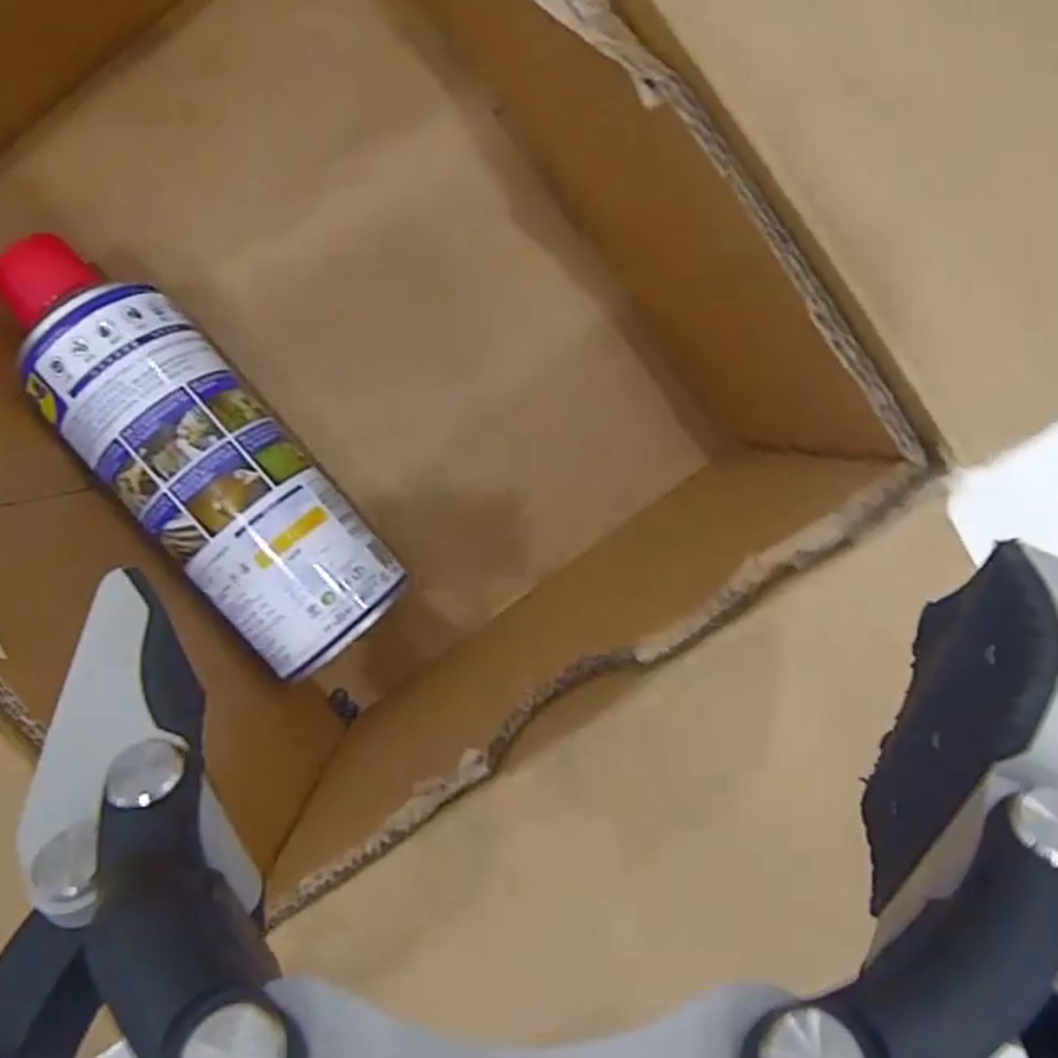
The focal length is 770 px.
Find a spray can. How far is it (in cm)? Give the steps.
Location: (113, 366)
Endpoints: (7, 246), (358, 637)
Span in the image = sqrt((358 - 7)^2 + (637 - 246)^2) = 525 px
Physical span: about 19.6 cm
Distance = focal length * physical span / span in the image = 770 * 19.6 / 525 = 28.7 cm
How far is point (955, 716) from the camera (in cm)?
8.5
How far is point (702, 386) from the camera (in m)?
0.34
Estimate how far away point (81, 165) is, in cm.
31.1
